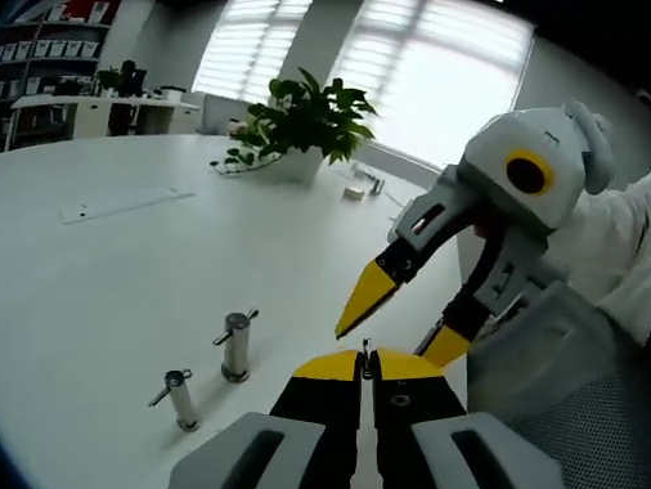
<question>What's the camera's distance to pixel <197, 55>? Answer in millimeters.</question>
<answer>3087 millimeters.</answer>
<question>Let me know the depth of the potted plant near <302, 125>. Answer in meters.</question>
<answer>0.77 meters.</answer>
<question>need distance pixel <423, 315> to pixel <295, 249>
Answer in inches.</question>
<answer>9 inches.</answer>
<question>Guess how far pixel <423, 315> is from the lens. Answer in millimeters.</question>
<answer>385 millimeters.</answer>
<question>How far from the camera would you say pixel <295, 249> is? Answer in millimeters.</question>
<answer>460 millimeters.</answer>
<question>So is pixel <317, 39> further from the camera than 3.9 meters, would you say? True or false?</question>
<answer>False.</answer>
